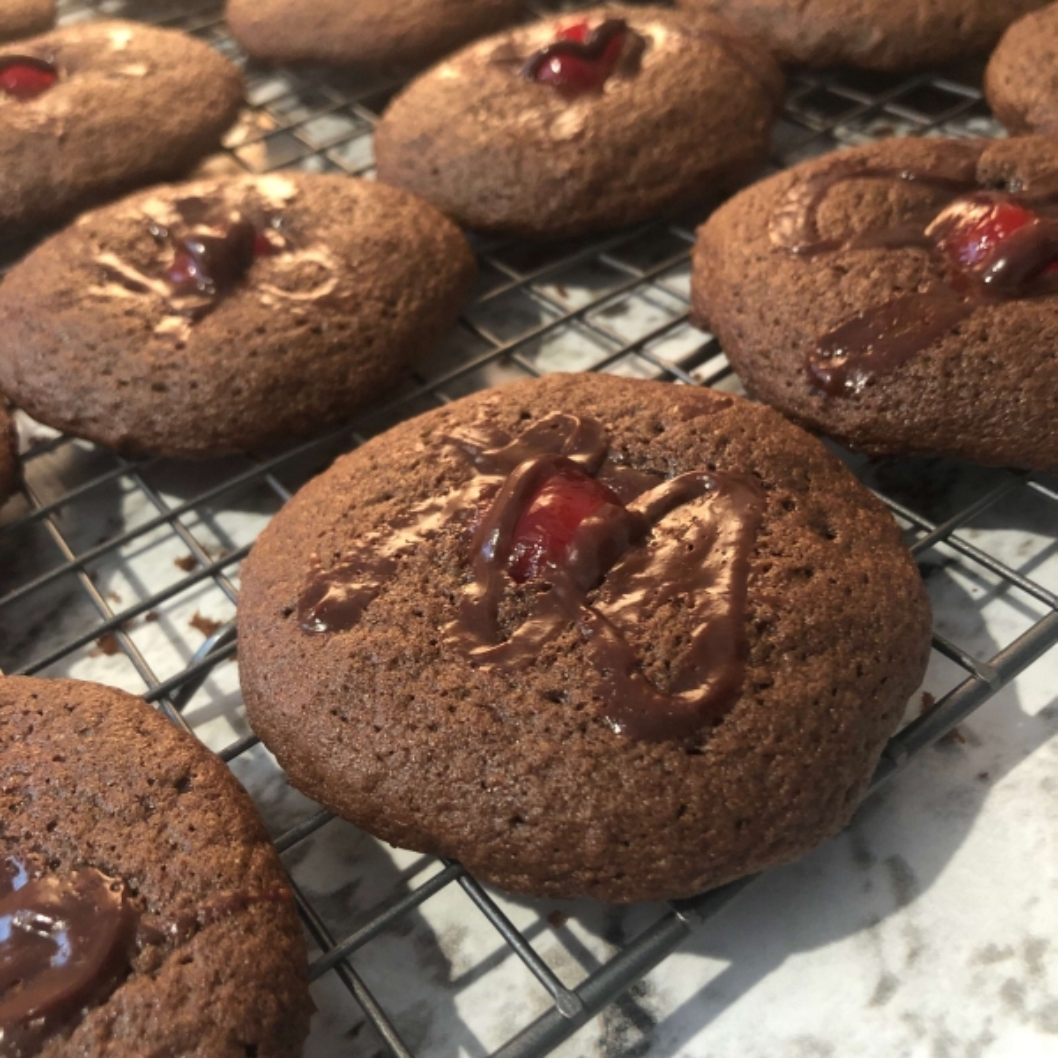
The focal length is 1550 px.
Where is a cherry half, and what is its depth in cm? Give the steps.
Position in the image: (554, 521)
Opposite edges: (512, 577), (589, 478)
Apparent size = sqrt((589 - 512)^2 + (577 - 478)^2) = 125 px
Real size ≈ 1.3 cm
Depth = focal length * real size / apparent size = 1550 * 1.3 / 125 = 16.1 cm
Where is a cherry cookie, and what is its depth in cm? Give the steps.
Position in the image: (588, 635)
Opposite edges: (244, 635), (926, 640)
Apparent size = sqrt((926 - 244)^2 + (640 - 635)^2) = 682 px
Real size ≈ 7.1 cm
Depth = focal length * real size / apparent size = 1550 * 7.1 / 682 = 16.1 cm
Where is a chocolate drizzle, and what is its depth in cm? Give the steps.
Position in the image: (591, 573)
Opposite edges: (312, 559), (743, 598)
Apparent size = sqrt((743 - 312)^2 + (598 - 559)^2) = 433 px
Real size ≈ 4.5 cm
Depth = focal length * real size / apparent size = 1550 * 4.5 / 433 = 16.1 cm
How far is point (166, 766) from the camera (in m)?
0.157
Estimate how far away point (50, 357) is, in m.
0.207
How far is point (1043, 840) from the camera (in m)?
0.161
